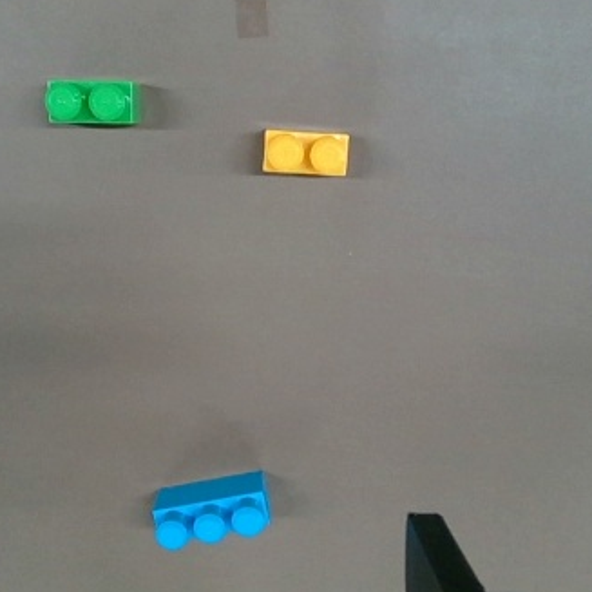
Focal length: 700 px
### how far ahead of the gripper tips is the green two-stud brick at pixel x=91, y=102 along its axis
It's 35.3 cm.

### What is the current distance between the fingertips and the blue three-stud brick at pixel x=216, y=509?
Estimated at 44.5 cm.

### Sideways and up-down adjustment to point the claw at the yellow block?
That's 5.5 cm to the right and 11.4 cm up.

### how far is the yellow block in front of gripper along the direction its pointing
I'd say 37.1 cm.

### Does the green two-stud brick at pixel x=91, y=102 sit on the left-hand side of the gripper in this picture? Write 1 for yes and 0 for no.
1

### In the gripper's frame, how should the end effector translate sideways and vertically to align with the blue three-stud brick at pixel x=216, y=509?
In the gripper's own frame, pointing the fingers straight at the blue three-stud brick at pixel x=216, y=509 calls for a shift of 1.6 cm to the left and 18.0 cm down.

